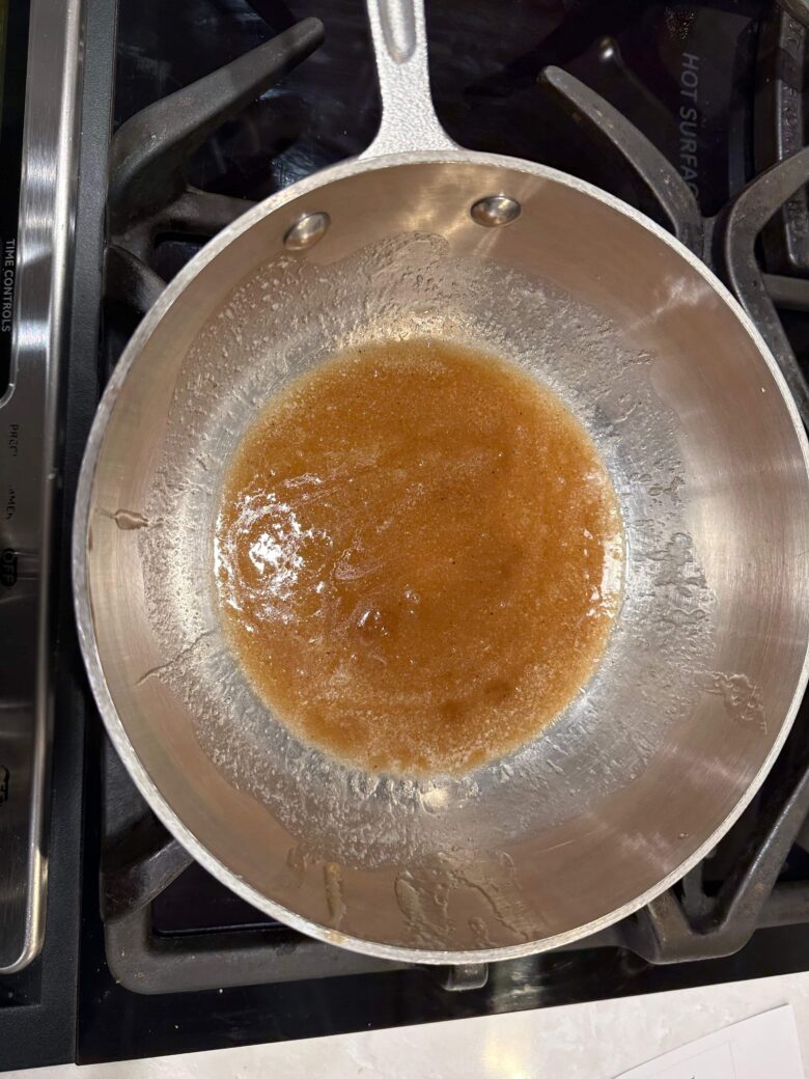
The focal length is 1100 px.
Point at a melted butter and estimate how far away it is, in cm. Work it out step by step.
Pixel: (419, 557)
Endpoints: (406, 343), (428, 771)
Size in pixels = sqrt((428 - 406)**2 + (771 - 343)**2) = 429 px
True size ~ 13.3 cm
Depth = focal length * true size / size in pixels = 1100 * 13.3 / 429 = 34.1 cm
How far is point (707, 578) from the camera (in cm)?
33.9
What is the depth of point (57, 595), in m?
0.272
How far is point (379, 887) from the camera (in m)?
0.307
